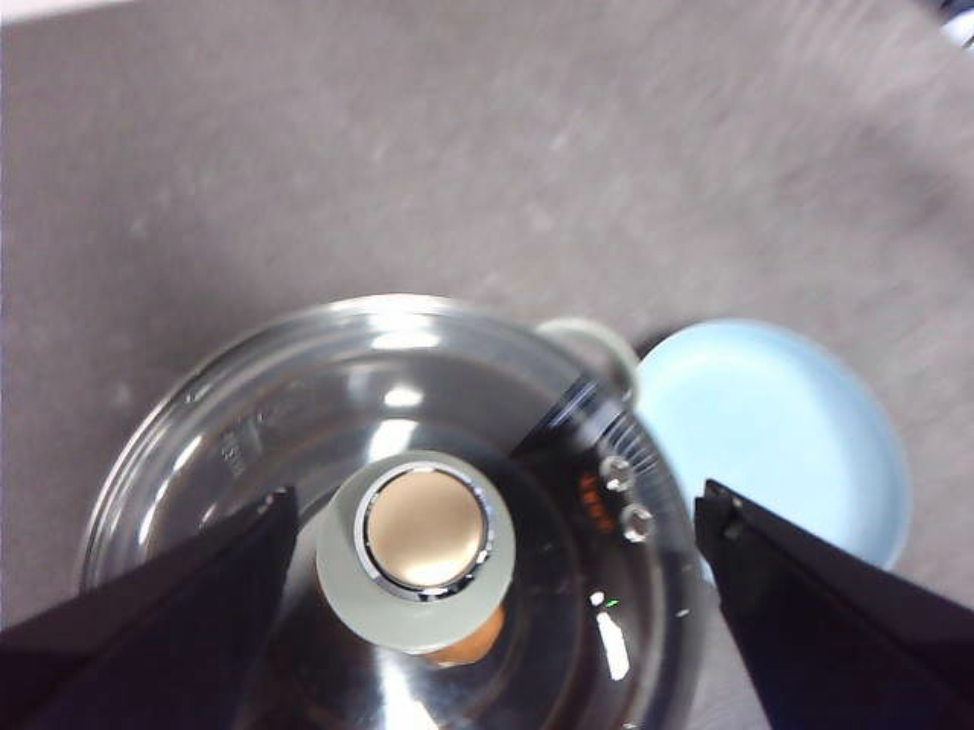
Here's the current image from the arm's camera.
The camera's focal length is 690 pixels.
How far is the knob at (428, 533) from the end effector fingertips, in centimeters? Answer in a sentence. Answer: The knob at (428, 533) is located 10 cm from the end effector's fingertips.
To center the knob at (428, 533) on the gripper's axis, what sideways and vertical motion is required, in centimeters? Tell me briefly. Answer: You'd move 2 cm to the left and 6 cm down.
